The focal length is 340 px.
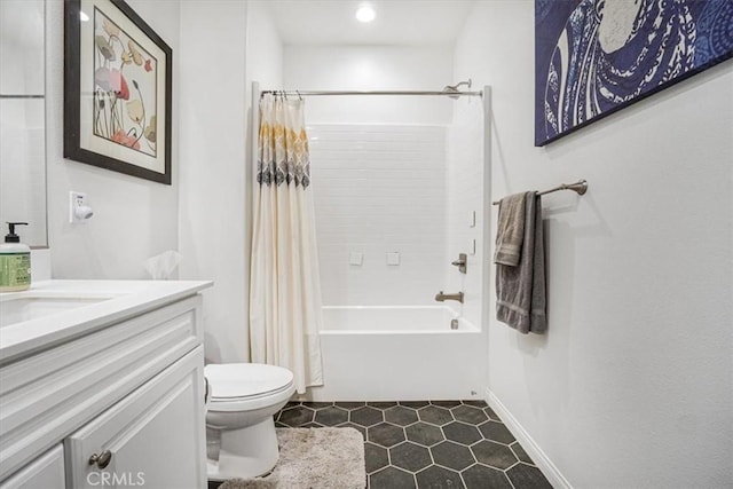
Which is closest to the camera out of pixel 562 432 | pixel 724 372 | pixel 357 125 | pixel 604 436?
pixel 724 372

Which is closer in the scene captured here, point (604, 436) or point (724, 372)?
point (724, 372)

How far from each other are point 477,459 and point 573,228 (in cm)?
113

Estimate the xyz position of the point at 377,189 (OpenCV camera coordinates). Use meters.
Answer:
(0.09, -0.48, 2.94)

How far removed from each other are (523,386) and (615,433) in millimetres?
592

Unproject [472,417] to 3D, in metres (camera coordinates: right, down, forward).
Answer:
(0.60, 0.99, 1.94)

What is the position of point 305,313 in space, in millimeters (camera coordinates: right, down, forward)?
(-377, 423, 2096)

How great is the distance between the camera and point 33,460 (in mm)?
538

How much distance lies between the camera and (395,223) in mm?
2951

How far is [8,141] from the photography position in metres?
1.06

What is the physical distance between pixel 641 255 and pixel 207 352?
2047 mm

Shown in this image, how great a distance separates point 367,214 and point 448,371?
1.43 metres

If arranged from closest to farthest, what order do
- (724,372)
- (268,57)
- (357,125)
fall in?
(724,372), (268,57), (357,125)

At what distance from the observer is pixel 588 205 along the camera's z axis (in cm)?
119

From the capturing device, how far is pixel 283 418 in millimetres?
1935

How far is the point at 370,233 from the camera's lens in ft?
9.67

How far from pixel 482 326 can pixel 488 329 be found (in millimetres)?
37

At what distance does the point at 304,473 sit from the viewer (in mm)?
1475

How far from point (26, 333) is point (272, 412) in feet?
3.50

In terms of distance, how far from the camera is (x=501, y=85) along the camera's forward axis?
1.95 metres

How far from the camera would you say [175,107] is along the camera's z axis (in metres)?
1.93

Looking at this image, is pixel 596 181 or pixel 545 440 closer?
pixel 596 181

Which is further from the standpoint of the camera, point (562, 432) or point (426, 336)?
point (426, 336)
